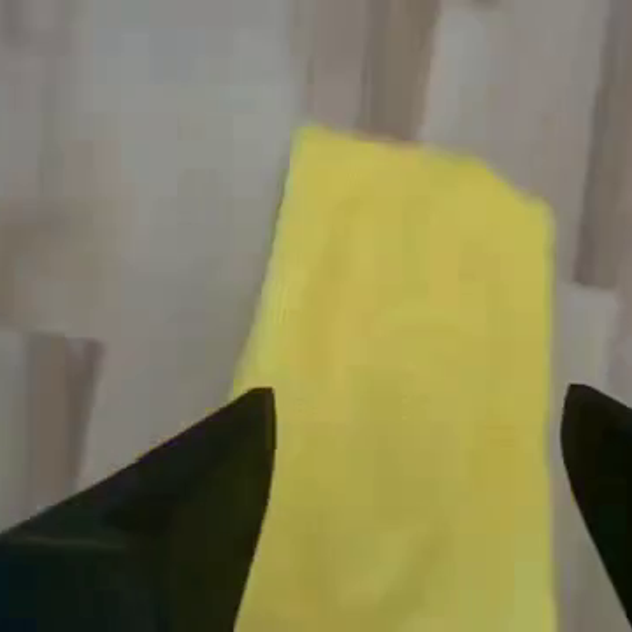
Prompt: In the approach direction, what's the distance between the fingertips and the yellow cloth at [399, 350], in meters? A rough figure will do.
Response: 0.08 meters

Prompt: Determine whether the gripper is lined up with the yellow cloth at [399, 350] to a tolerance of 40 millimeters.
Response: yes

